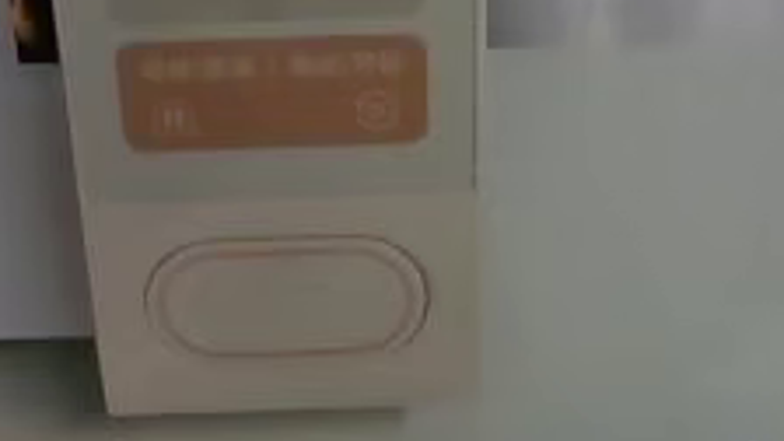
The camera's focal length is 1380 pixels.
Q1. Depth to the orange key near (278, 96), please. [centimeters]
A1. 26.1cm

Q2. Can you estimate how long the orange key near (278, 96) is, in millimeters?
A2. 58mm

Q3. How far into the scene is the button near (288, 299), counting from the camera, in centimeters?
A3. 27.9cm

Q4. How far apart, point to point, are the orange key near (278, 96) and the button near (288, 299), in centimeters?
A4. 4.5cm

